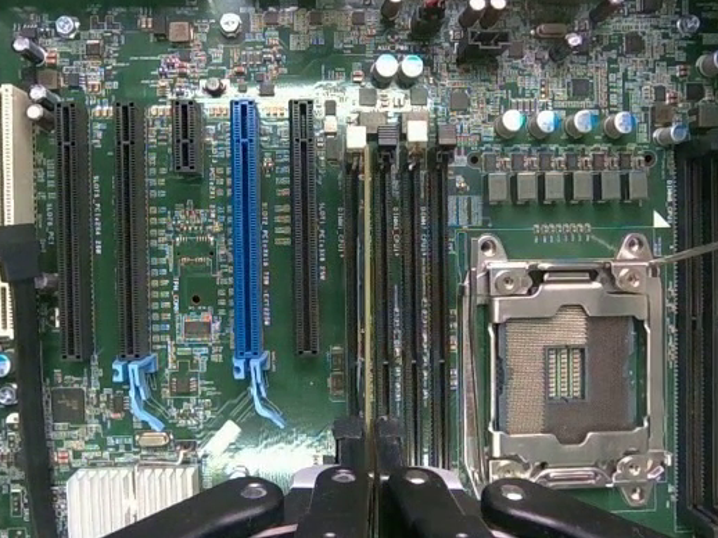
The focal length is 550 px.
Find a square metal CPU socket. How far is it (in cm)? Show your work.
Pixel: (571, 355)
Endpoints: (462, 370), (663, 370)
Apparent size = 663 - 462 = 201 px
Real size ≈ 7.6 cm
Distance = focal length · real size / apparent size = 550 · 7.6 / 201 = 20.8 cm
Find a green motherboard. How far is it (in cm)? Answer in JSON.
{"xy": [203, 258], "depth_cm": 19.8}
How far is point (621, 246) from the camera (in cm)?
20.3
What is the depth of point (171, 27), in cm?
19.6
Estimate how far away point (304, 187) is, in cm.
19.5
